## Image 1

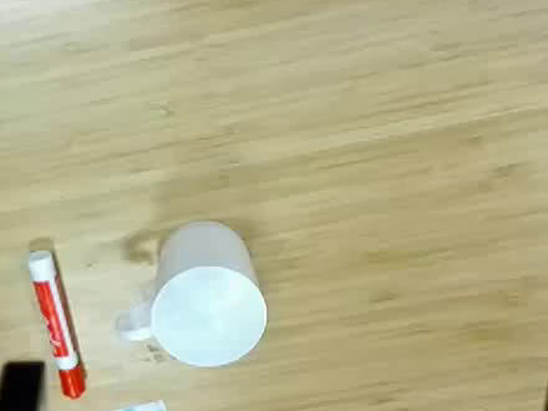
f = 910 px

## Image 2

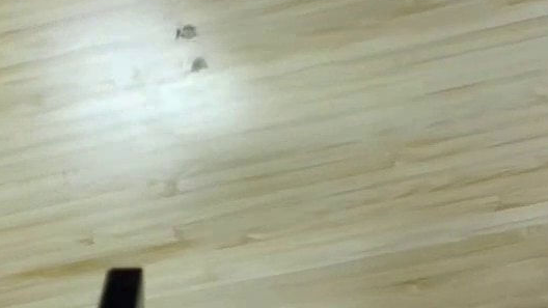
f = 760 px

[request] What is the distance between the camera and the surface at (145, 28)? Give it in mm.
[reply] 300
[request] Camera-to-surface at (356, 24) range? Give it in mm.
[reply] 301
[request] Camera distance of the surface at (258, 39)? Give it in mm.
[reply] 301
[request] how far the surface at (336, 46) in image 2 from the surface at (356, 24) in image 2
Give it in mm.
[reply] 11
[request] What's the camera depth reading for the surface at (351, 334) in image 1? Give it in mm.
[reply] 687
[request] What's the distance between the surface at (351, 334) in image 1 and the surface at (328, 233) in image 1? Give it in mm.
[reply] 87
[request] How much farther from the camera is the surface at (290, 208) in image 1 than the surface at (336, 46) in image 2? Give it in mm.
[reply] 337
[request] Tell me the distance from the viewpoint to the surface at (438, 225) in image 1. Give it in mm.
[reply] 655
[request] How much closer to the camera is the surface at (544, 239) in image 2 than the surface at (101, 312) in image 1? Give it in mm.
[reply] 341
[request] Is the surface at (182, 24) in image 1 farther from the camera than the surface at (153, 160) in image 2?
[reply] Yep
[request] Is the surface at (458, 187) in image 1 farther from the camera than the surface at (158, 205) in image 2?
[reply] Yep
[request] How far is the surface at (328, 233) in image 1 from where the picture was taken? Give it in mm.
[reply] 650
